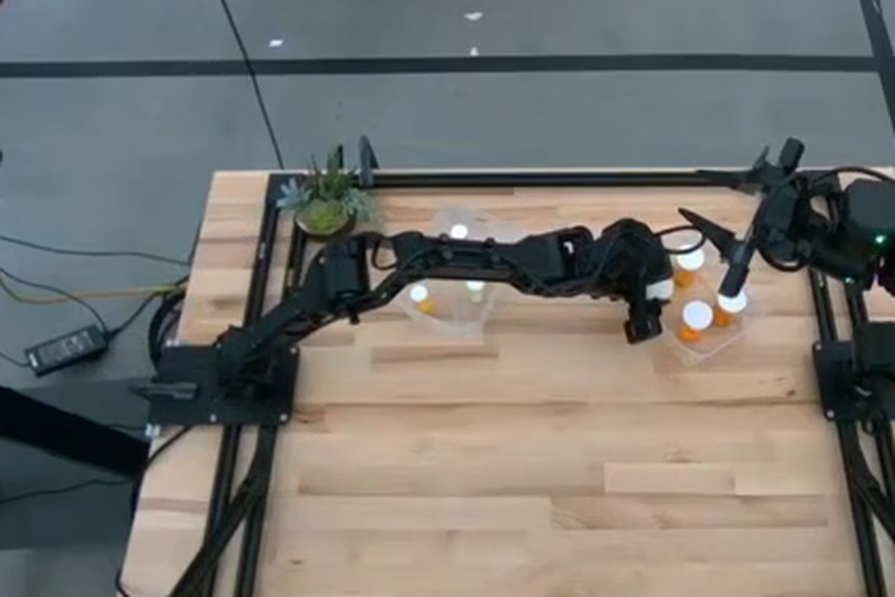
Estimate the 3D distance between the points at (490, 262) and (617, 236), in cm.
16.1
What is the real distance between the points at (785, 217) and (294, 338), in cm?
60.7
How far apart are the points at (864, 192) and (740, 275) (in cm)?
14.6
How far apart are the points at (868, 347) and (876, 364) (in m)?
0.026
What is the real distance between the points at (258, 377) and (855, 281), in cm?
75.3
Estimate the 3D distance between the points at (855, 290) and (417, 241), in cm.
48.9
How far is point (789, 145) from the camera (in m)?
0.721
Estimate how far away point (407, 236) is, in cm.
77.2
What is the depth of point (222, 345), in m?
0.921
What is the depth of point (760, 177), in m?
0.725
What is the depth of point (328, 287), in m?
0.762
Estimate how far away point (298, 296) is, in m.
0.824
